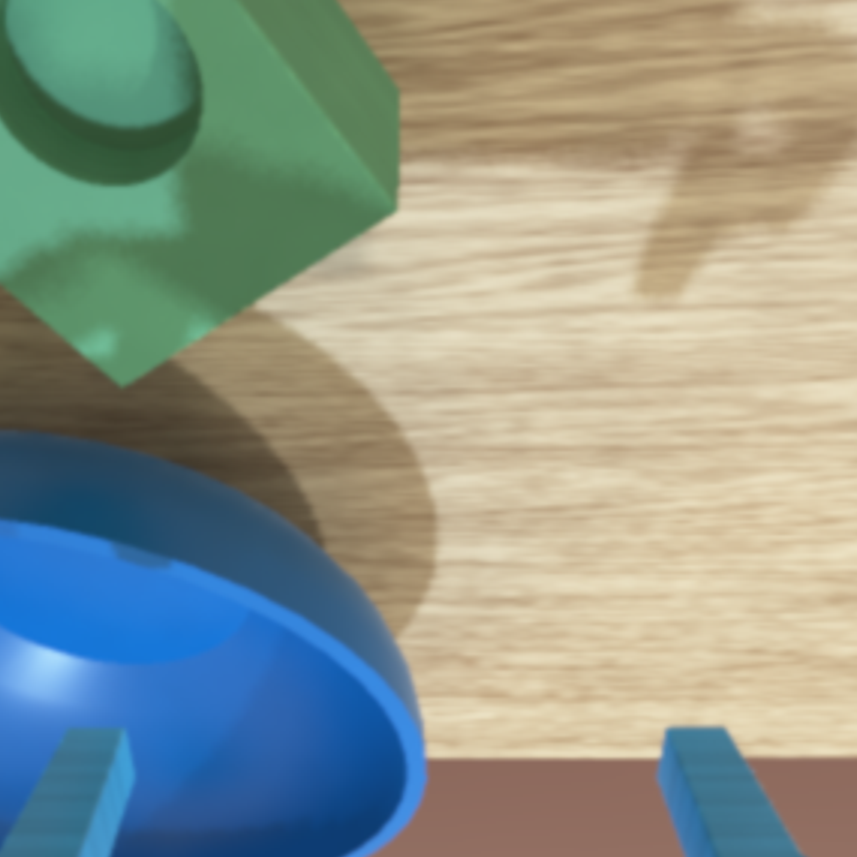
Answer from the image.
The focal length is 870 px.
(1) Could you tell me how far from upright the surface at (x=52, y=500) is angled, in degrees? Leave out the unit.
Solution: 4
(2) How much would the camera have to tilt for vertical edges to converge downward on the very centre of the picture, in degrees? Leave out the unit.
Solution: 43
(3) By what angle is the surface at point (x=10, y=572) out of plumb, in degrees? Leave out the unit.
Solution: 90
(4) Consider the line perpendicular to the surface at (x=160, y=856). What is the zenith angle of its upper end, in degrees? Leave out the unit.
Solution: 80
